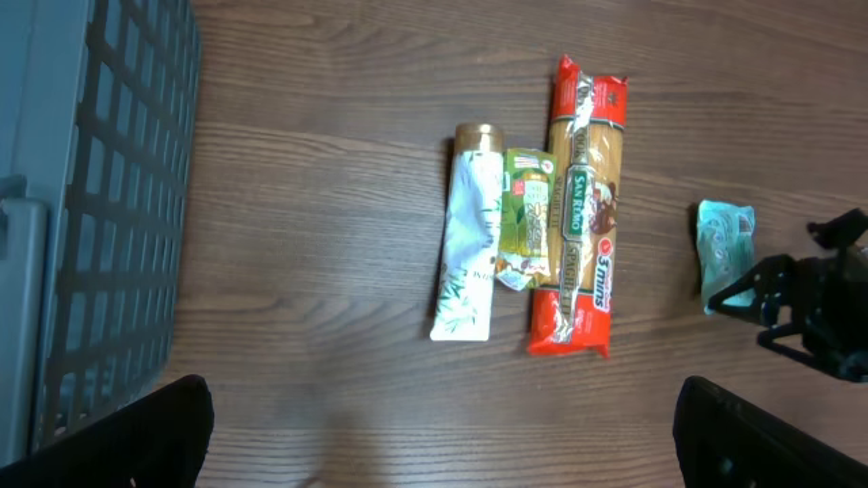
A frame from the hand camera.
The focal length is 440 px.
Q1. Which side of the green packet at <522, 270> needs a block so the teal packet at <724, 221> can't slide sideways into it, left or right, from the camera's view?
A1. Right

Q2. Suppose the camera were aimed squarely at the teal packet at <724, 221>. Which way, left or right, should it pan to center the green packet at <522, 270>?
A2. Left

